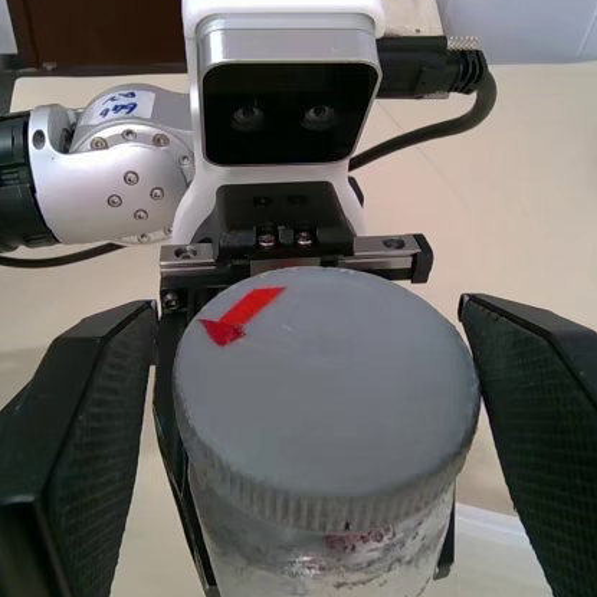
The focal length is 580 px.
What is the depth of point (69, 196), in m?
0.224
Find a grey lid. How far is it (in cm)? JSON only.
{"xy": [328, 420], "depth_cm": 8.1}
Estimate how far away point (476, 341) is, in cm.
9.8
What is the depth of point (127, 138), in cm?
22.1
